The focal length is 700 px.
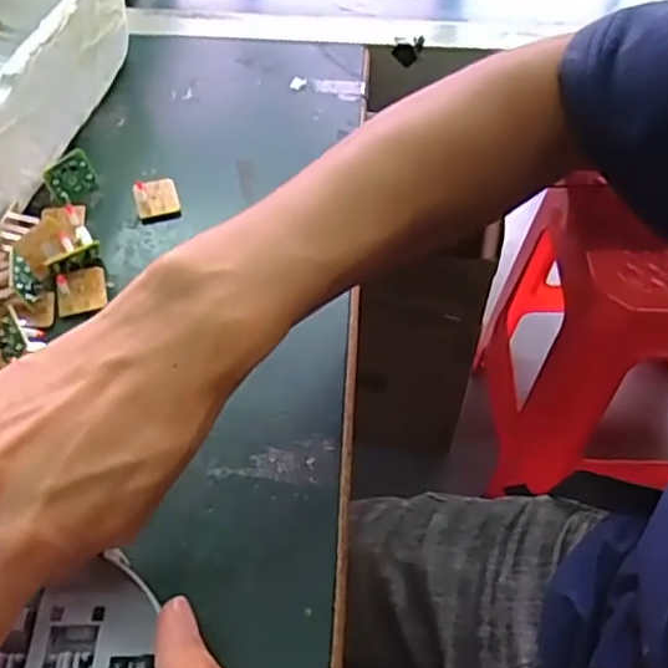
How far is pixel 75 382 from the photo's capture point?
23.7 centimetres

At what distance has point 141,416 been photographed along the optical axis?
0.239m

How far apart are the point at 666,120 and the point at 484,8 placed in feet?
3.181

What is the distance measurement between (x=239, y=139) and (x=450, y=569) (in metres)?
0.341

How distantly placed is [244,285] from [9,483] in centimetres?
10.1

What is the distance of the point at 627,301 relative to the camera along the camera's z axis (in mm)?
772

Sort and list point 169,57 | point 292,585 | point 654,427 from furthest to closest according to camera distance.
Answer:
point 654,427 > point 169,57 > point 292,585

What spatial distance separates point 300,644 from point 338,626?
0.055ft

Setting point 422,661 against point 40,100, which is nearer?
point 40,100

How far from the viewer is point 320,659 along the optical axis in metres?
0.268

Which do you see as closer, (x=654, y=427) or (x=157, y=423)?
(x=157, y=423)

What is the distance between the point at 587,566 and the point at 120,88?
0.465 meters

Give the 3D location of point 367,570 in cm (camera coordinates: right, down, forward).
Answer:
(2.7, 18.3, 53.3)

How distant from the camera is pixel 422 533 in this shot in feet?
1.749

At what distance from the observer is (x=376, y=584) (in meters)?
0.531

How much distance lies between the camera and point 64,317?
0.374 metres

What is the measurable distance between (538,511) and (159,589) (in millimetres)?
336

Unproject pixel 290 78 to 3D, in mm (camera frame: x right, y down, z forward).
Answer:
(-31, -184, 510)

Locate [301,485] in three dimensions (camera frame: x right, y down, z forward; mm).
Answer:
(-14, 69, 315)

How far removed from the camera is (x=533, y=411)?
977mm

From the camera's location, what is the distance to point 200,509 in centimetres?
31.1

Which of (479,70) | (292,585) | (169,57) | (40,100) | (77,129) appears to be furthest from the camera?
(169,57)
